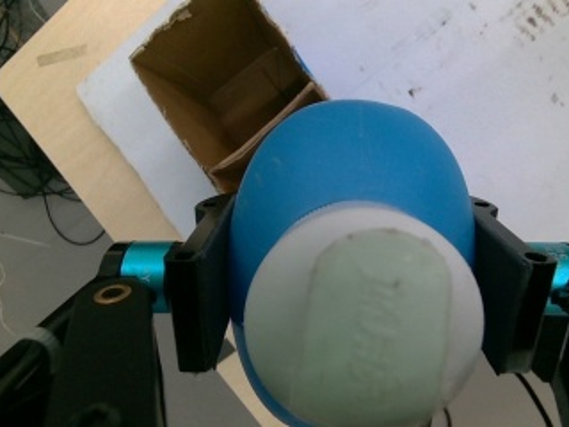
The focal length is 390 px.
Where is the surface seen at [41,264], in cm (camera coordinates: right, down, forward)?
(-79.6, 16.7, 131.4)

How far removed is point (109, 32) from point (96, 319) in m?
0.496

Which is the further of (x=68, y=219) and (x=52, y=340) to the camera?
(x=68, y=219)

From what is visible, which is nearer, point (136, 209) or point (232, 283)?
point (232, 283)

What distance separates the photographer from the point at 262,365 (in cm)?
6.5

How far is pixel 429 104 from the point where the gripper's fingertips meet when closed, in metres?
0.341

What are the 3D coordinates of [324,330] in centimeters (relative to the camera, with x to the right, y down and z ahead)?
(0.6, 1.8, 6.0)

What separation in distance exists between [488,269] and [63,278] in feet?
4.786

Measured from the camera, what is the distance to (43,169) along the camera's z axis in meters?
1.262

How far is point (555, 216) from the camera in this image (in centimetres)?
39.1

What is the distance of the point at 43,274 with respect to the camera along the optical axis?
131.8cm

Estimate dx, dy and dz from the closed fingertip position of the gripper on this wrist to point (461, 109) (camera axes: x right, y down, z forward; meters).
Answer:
(0.170, -0.117, 0.282)

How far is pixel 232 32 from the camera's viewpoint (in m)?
0.339

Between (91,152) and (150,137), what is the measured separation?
0.088 metres

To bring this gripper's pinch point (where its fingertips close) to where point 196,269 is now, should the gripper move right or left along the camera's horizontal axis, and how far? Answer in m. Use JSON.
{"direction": "left", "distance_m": 0.034}

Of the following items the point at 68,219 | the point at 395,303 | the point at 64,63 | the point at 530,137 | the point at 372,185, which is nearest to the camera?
the point at 395,303

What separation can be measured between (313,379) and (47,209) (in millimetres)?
1445

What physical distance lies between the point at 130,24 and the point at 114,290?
0.478 m

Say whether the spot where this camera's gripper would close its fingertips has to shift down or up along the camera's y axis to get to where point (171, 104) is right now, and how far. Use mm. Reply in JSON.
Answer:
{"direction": "up", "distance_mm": 92}

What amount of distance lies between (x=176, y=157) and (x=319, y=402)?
43.3 centimetres

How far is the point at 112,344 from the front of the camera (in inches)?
2.38

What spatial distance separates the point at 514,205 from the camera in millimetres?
397

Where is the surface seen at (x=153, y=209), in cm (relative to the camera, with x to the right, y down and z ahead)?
(-16.1, -0.6, 48.8)

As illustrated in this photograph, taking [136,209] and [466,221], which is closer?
[466,221]

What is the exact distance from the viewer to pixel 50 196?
50.25 inches

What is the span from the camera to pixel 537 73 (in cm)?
37.7

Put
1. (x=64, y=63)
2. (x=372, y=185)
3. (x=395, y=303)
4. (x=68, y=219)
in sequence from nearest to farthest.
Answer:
(x=395, y=303) → (x=372, y=185) → (x=64, y=63) → (x=68, y=219)
